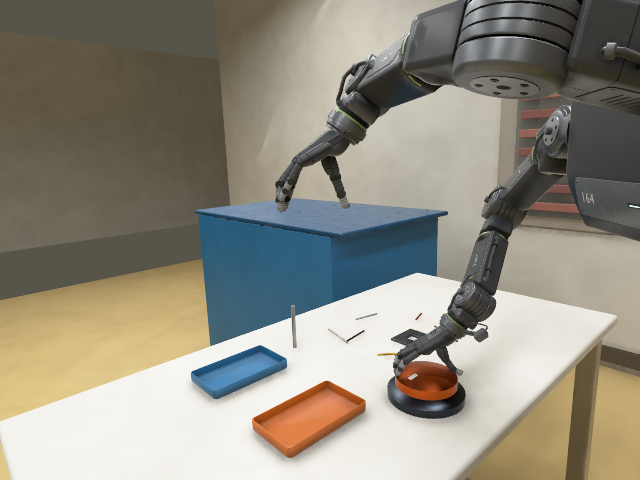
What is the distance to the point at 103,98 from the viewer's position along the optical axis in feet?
23.587

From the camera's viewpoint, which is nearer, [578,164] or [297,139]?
[578,164]

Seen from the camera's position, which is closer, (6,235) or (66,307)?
(66,307)

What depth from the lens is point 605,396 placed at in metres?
2.267

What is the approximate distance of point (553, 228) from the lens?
2.642 m

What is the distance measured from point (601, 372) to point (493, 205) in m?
2.082

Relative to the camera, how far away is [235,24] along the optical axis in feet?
15.690

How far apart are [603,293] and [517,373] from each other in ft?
6.064

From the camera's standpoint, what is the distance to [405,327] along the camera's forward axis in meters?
1.382

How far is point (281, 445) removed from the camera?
0.812 metres

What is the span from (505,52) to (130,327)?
3.614 metres

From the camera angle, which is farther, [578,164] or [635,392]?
[635,392]

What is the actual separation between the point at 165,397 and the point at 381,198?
2.851 m

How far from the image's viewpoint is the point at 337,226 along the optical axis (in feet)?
6.608

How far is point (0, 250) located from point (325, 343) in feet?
23.409

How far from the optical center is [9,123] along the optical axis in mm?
6379

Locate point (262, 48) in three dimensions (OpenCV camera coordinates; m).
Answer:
(-0.605, -2.014, 4.496)

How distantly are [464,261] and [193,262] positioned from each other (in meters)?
3.551

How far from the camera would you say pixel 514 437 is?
197.3 cm

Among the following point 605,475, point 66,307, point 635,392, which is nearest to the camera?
point 605,475

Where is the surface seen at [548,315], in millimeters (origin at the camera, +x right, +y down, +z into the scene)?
(769, 254, 1438)

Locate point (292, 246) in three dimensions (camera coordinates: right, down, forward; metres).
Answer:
(-0.135, 0.032, 2.097)

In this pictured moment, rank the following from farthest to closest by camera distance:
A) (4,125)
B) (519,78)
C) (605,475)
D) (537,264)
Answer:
(4,125), (537,264), (605,475), (519,78)
